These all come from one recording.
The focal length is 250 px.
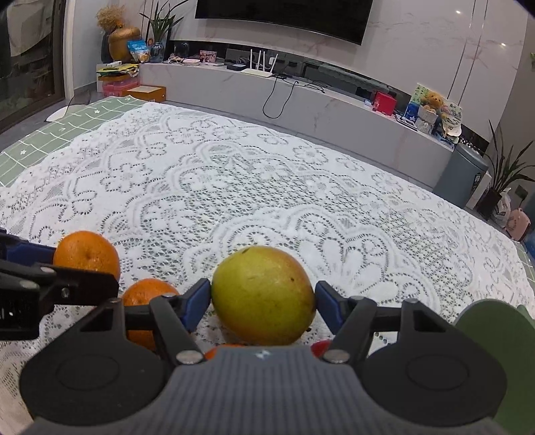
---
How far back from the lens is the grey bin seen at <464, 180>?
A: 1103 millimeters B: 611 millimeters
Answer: A: 1103 millimeters
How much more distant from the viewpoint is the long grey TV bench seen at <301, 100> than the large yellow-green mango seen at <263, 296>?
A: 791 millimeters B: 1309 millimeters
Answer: B: 1309 millimeters
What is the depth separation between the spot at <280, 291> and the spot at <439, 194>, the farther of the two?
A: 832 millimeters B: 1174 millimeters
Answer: B: 1174 millimeters
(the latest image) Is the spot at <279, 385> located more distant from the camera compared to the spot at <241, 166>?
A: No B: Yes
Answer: A: No
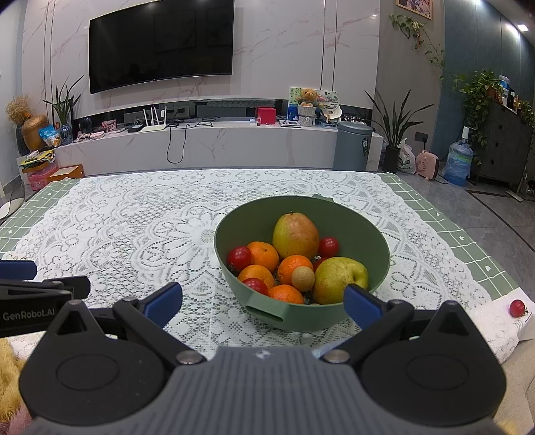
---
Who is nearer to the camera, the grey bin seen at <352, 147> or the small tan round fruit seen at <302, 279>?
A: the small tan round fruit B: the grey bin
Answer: A: the small tan round fruit
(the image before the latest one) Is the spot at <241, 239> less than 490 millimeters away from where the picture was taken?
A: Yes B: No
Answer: A: Yes
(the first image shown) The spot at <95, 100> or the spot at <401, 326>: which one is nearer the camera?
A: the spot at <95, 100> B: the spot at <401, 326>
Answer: B: the spot at <401, 326>
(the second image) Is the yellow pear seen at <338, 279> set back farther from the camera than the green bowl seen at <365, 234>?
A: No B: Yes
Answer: A: No
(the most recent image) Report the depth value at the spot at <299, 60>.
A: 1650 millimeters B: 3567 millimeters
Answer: A: 1650 millimeters
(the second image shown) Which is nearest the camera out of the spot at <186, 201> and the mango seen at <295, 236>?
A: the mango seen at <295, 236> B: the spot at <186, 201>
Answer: A: the mango seen at <295, 236>
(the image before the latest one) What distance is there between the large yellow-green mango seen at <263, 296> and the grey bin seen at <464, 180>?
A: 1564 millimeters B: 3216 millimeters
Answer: A: 1564 millimeters
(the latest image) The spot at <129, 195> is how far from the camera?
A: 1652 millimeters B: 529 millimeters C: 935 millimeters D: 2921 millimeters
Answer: B: 529 millimeters
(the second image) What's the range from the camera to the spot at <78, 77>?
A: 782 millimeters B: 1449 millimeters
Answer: B: 1449 millimeters
